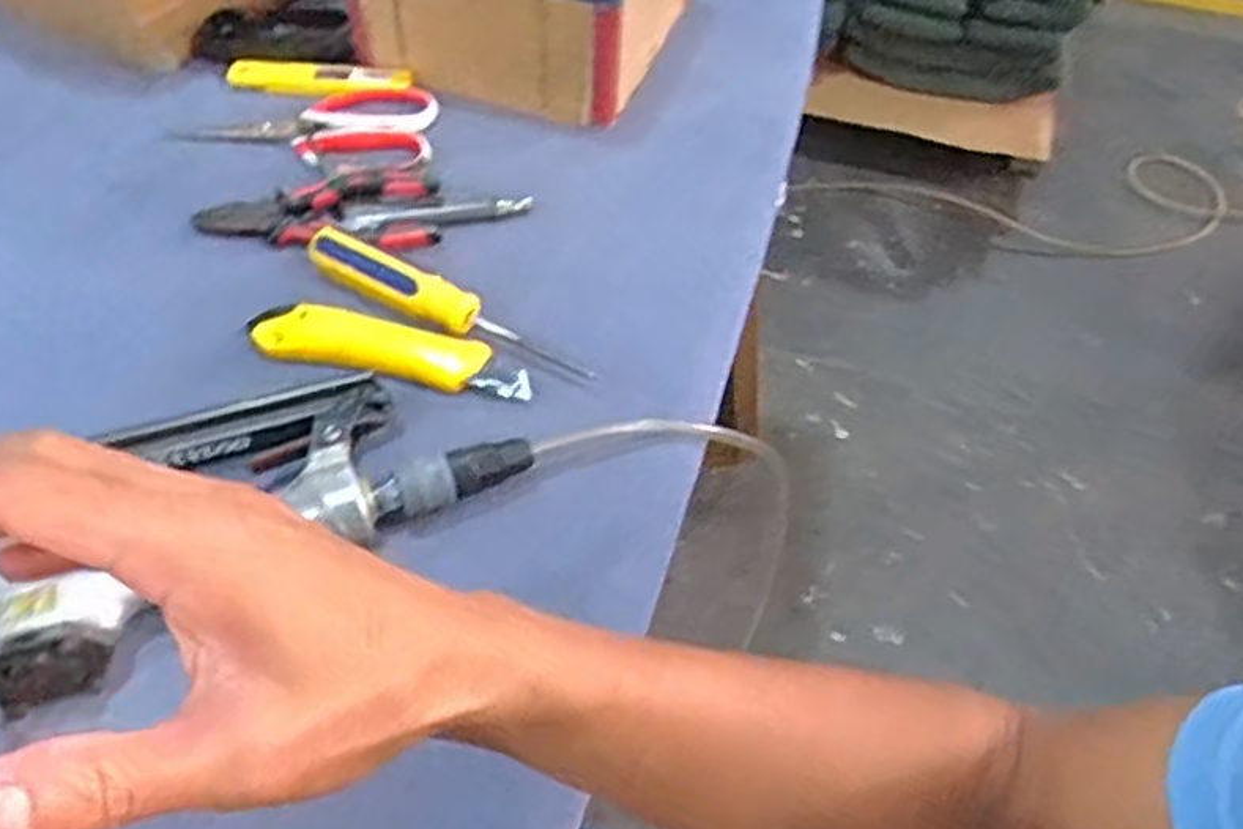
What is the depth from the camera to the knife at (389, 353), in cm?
55.9
